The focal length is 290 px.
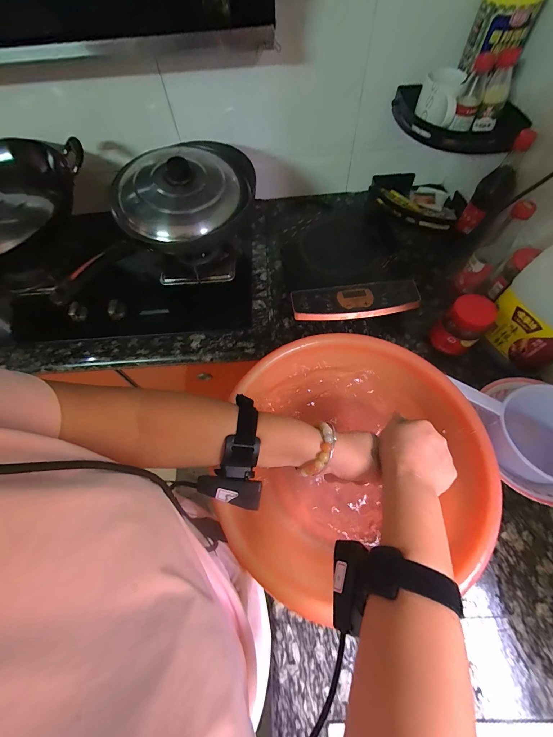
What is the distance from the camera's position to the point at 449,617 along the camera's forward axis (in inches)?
7.74

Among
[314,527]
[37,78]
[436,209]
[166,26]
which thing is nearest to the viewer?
[314,527]

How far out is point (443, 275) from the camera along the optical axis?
0.720 metres

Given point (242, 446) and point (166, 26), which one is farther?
point (166, 26)

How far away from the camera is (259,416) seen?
31.2 cm

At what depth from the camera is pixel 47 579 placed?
139mm

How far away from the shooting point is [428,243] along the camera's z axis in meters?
0.761

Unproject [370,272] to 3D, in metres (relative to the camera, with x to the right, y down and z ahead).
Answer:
(0.218, -0.223, 0.664)

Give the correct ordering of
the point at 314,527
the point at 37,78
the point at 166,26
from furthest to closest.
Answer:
the point at 37,78 > the point at 166,26 > the point at 314,527

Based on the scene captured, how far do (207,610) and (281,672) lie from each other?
0.345 m

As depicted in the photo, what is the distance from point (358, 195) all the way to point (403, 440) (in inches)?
33.73

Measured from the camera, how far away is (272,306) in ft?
2.267

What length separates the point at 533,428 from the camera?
483 millimetres

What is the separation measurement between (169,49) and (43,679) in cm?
90.3

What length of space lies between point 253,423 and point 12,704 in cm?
22.1

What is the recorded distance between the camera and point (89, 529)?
0.521 ft

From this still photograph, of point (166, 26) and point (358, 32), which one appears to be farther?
point (358, 32)

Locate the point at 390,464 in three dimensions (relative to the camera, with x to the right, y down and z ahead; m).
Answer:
(0.120, 0.101, 0.302)

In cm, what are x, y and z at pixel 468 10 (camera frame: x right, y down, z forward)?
(40.8, -76.1, 60.8)

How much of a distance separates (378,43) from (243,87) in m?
0.324

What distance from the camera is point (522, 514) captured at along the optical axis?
465 millimetres

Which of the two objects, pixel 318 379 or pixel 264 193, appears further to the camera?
pixel 264 193

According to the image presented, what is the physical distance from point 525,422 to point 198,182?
782 millimetres
